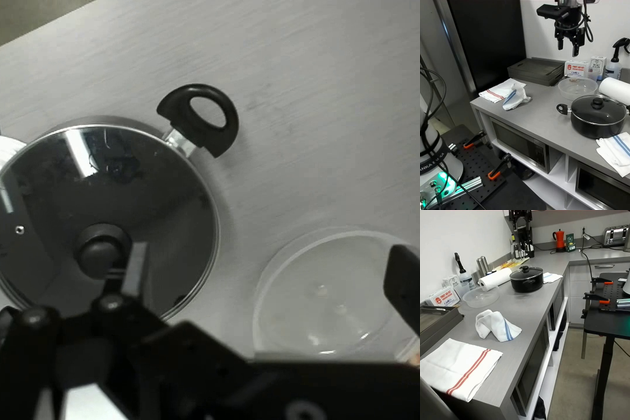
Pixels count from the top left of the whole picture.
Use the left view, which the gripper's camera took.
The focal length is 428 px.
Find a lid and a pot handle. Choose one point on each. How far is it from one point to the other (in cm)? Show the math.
Lid: pixel (158, 198), depth ~ 43.3 cm
Pot handle: pixel (223, 139), depth ~ 43.3 cm
Difference in the image plane ~ 8.9 cm
Depth difference = 43.3 - 43.3 = 0.0 cm
Straight-line distance = sqrt(difference in the image plane**2 + depth difference**2) = sqrt(8.9**2 + 0.0**2) = 8.9 cm
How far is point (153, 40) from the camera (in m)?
0.489
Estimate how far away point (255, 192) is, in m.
0.563
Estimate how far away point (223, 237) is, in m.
0.581
